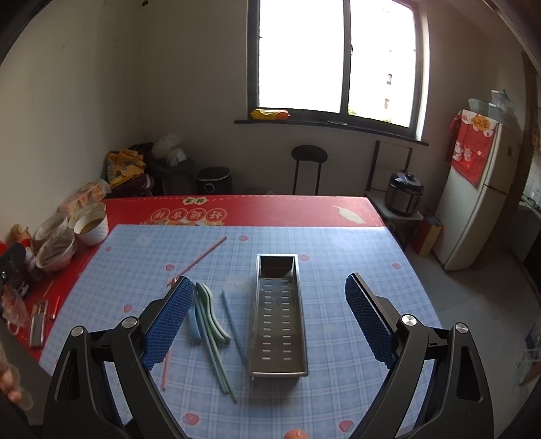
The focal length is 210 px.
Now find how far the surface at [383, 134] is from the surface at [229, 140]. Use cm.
113.4 centimetres.
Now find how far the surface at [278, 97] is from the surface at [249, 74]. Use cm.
27.0 centimetres.
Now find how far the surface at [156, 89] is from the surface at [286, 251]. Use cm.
141.6 centimetres.
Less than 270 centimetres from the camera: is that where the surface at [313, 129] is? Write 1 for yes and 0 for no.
1
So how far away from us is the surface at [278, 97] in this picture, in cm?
130.6 centimetres.
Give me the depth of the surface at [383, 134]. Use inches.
50.4 inches.
